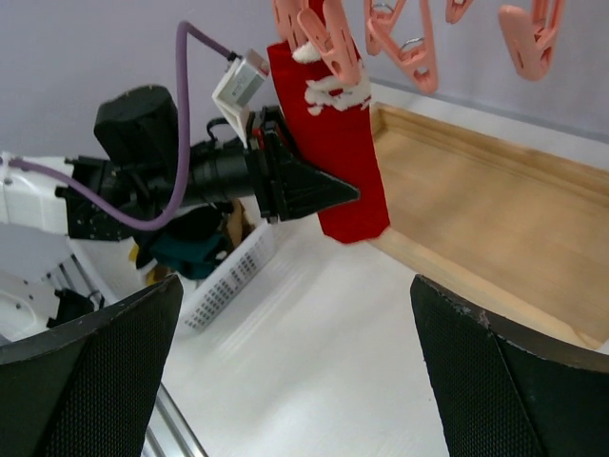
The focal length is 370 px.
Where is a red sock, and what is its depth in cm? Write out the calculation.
Location: (333, 137)
Endpoints: (298, 148), (370, 128)
Apparent size = sqrt((370 - 298)^2 + (148 - 128)^2) = 75 px
True size ≈ 6.9 cm
Distance from the camera = focal length * true size / apparent size = 370 * 6.9 / 75 = 34.0 cm
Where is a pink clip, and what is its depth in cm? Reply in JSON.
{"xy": [333, 43], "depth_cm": 25.6}
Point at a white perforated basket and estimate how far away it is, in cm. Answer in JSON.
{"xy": [105, 261], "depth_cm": 67.0}
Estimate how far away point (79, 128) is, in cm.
69.4
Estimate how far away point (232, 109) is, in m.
0.31
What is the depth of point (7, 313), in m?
0.44
